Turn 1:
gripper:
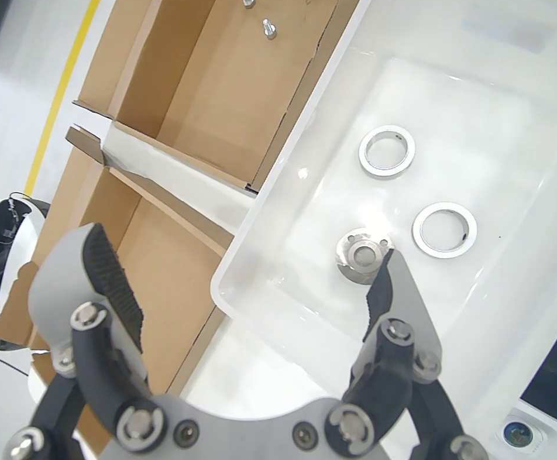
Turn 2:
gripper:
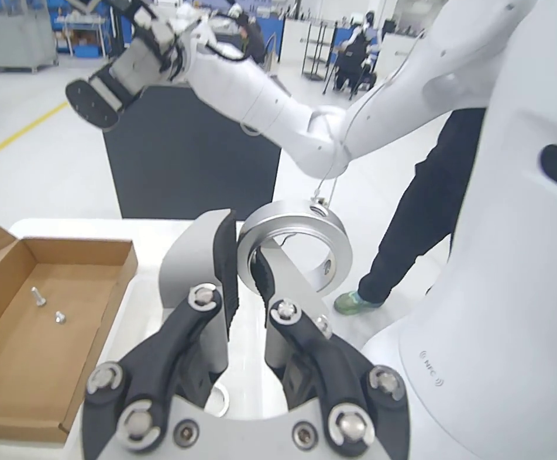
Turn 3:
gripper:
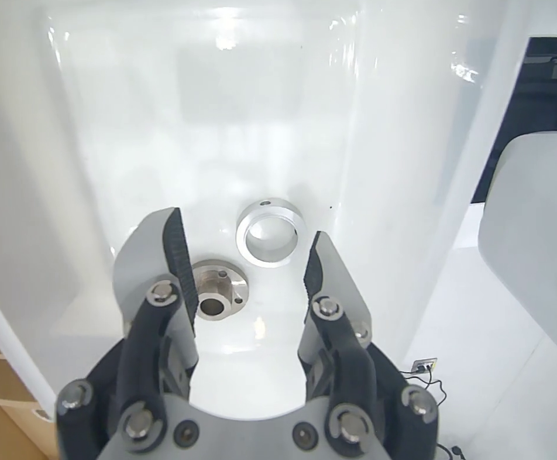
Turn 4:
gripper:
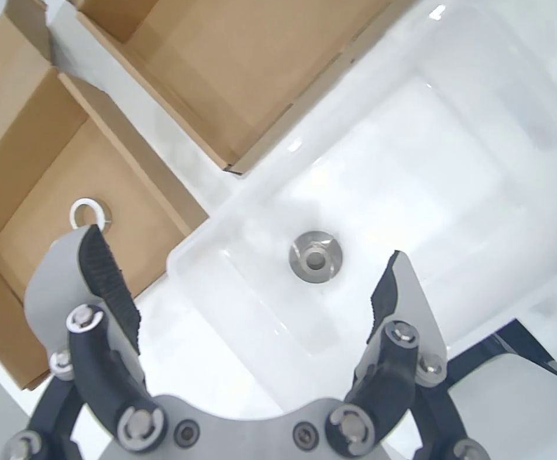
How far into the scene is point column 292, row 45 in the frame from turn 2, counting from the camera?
6078mm
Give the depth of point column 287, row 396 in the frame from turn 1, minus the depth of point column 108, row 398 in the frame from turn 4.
243mm
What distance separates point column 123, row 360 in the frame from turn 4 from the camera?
73mm
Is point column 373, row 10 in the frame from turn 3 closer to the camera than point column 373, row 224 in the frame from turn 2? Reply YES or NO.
YES
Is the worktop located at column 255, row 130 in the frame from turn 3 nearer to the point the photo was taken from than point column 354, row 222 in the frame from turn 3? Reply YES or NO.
YES
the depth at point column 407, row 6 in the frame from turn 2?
5823mm
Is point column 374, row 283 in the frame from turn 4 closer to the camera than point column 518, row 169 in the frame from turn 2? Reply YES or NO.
NO
